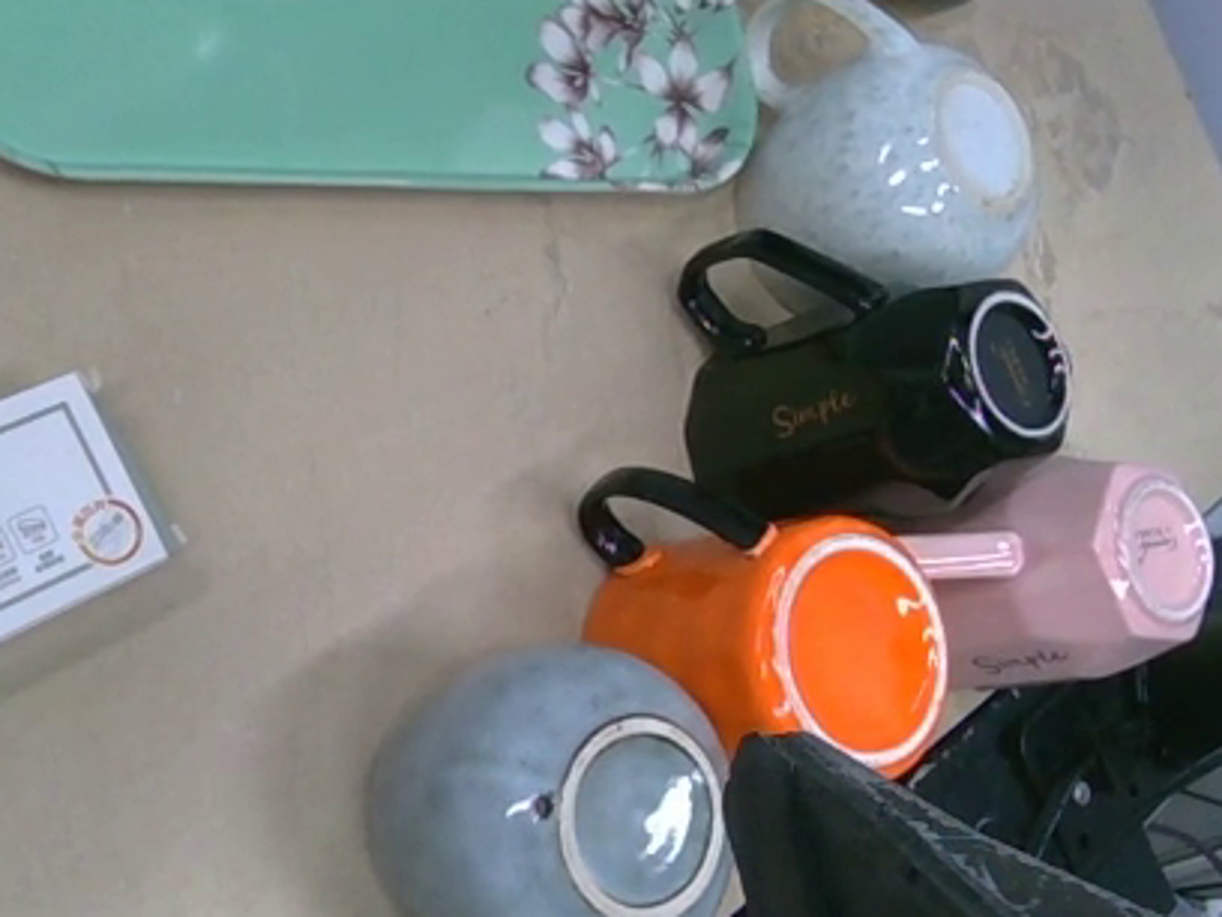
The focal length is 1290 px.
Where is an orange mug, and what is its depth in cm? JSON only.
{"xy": [780, 615], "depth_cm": 36.8}
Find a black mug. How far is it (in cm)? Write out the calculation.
Pixel: (876, 400)
Edges: (699, 374), (1067, 374)
Size in pixels = 1067 - 699 = 368 px
True size ≈ 12.3 cm
Distance = focal length · true size / size in pixels = 1290 · 12.3 / 368 = 43.1 cm
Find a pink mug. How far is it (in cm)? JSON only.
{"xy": [1097, 606], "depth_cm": 41.0}
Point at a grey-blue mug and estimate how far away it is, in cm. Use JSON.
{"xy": [549, 855], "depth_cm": 32.1}
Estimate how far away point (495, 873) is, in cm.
32.6
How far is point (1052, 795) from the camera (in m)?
0.521
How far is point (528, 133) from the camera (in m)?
0.456
